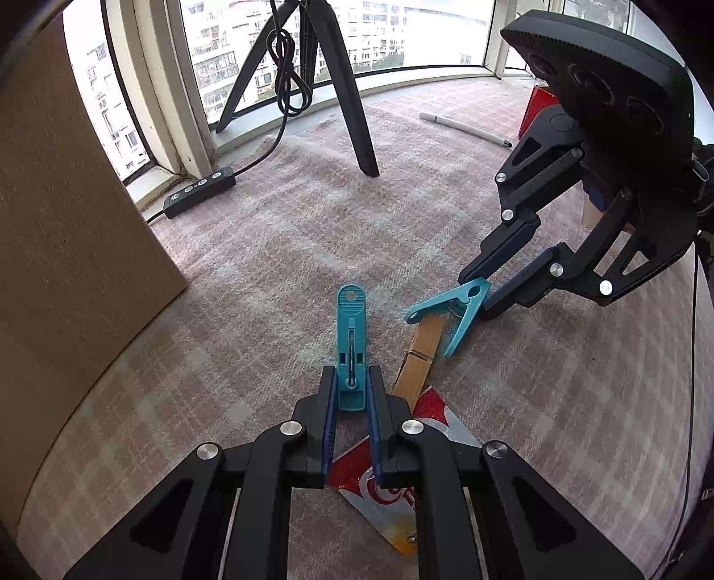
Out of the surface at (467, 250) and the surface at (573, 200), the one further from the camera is the surface at (573, 200).
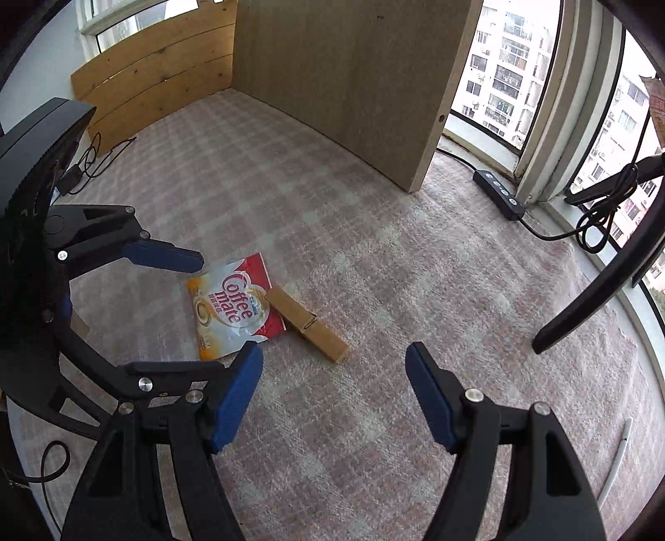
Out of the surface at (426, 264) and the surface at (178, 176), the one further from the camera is the surface at (178, 176).
